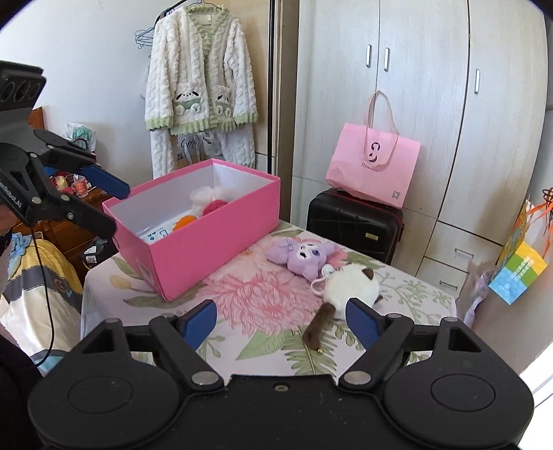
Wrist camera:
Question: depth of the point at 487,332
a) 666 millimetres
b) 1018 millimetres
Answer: a) 666 millimetres

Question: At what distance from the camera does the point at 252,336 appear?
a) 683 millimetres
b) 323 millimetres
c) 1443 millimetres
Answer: b) 323 millimetres

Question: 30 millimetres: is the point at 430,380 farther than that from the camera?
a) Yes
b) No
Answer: a) Yes

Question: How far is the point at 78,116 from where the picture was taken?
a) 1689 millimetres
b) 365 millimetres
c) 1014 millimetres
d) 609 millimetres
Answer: c) 1014 millimetres

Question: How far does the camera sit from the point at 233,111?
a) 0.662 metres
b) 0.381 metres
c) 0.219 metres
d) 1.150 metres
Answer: d) 1.150 metres

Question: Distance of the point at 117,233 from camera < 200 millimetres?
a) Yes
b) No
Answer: b) No

